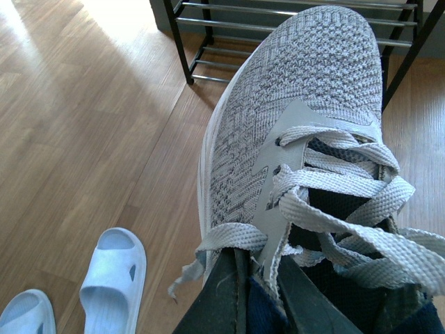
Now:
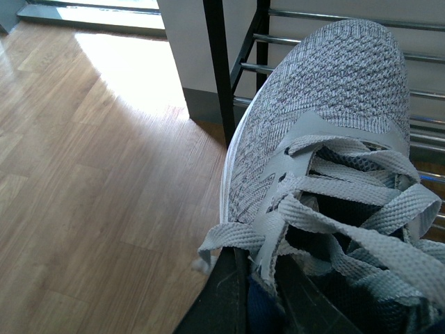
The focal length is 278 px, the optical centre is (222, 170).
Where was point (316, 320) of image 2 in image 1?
on the gripper
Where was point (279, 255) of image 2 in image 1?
on the gripper
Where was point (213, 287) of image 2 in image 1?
on the gripper
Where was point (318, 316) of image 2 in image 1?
on the gripper
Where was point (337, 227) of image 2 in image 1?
on the gripper
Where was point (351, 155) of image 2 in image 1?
moved
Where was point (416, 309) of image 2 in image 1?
on the gripper
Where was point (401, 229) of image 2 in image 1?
on the gripper
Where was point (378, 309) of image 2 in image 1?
on the gripper
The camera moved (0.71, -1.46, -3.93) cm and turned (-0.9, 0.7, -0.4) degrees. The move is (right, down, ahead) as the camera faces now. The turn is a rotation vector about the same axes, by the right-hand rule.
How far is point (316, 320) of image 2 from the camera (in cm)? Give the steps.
In image 1: it moves with the camera, so can't triangulate
Estimated depth ≈ 5.8 cm
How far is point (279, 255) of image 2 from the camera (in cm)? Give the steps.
In image 1: it moves with the camera, so can't triangulate
Estimated depth ≈ 7.8 cm
